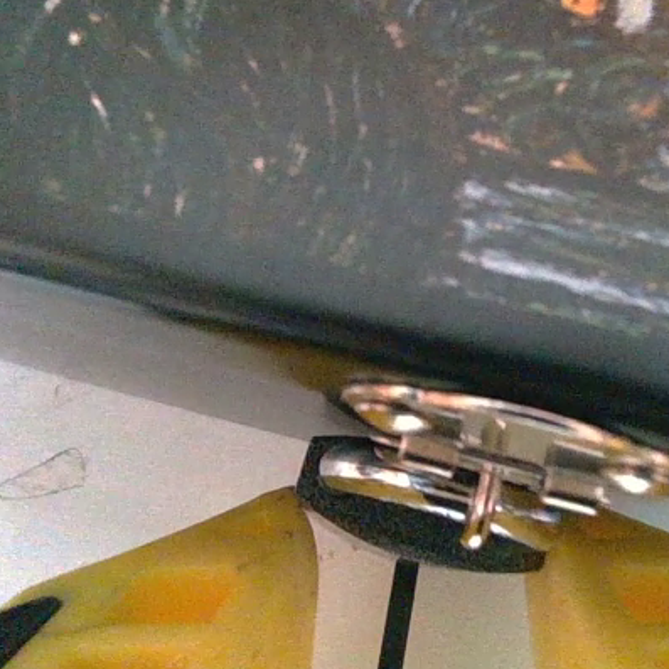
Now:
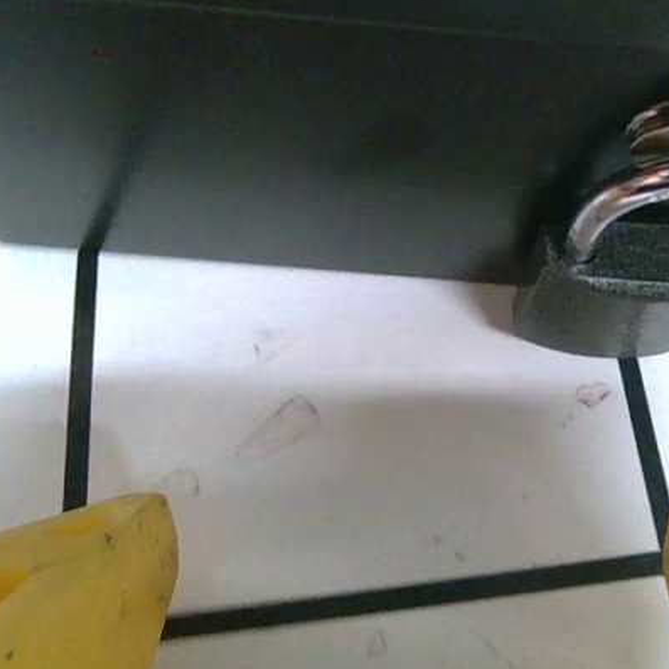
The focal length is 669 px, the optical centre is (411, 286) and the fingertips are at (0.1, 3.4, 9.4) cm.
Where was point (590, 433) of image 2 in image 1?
[348, 576]
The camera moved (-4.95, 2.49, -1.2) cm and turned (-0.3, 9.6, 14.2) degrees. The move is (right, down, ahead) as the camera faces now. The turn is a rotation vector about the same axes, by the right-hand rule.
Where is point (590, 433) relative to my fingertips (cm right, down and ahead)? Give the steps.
In image 1: (348, 576)
Lens distortion: small
With the camera's turn undone = (348, 576) rotated by (0.3, -9.6, -14.2) degrees = (309, 599)
Disparity in x = 309 - 590 = -281 px
Pixels from centre = 309 - 411 = -102 px
Depth = (focal length * move right - pixels from centre * move ahead) / disparity = (669 * (-4.95) - (-102) * (-1.2)) / (-281) = (-3311.55 - 122.4) / (-281) = -3433.95 / (-281) = 12.2 cm
Right of the camera = (x - centre x) * depth / focal length = (590 - 411) * 12.2 / 669 = 3.3 cm
Down from the camera = (y - centre y) * depth / focal length = (433 - 286) * 12.2 / 669 = 2.7 cm
From the fingertips = (right, down, depth) - fingertips = (3.3, 2.7, 12.2) - (0.1, 3.4, 9.4) = (3.2, -0.7, 2.8) cm
Between the fingers? no
